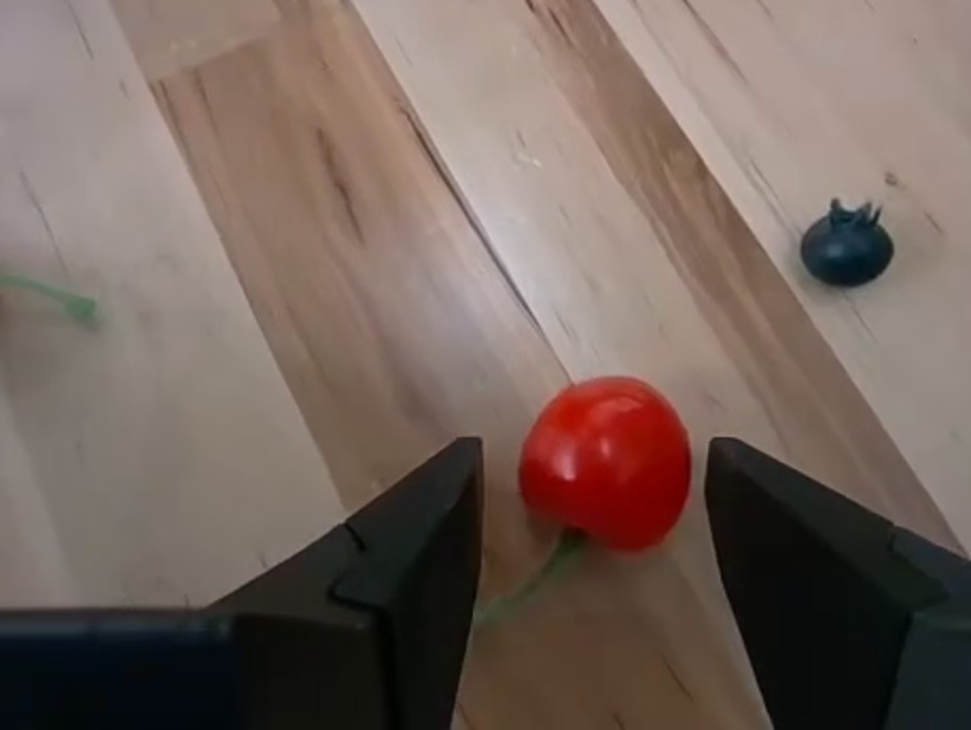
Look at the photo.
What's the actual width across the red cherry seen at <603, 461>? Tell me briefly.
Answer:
The red cherry seen at <603, 461> has a width of 2.6 centimeters.
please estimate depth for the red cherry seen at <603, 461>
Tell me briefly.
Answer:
The red cherry seen at <603, 461> lies at roughly 9.9 centimeters from the camera.
